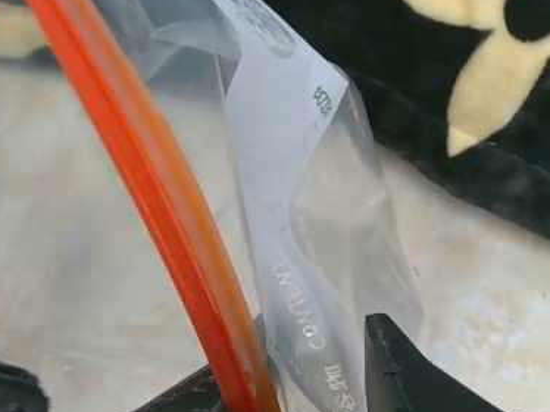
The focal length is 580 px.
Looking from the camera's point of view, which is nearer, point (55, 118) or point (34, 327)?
point (34, 327)

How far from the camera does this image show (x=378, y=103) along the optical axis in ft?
1.105

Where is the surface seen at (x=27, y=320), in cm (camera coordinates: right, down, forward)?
(-14.8, 6.9, 35.7)

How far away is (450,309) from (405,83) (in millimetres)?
141

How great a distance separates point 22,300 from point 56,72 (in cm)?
16.1

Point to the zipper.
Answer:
(162, 184)

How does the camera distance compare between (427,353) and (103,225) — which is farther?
(103,225)

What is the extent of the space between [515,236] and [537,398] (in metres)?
0.104

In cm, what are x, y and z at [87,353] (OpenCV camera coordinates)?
(-11.0, 8.8, 34.8)

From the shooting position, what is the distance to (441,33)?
284 millimetres

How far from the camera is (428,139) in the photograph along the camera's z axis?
32.8 cm

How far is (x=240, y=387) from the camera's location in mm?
92

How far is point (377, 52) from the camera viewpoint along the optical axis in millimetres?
310

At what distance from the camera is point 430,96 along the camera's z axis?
1.037ft

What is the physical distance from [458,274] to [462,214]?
42 mm

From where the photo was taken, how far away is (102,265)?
0.369 m

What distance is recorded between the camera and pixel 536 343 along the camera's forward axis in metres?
0.339

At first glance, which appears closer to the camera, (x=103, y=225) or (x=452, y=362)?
(x=452, y=362)
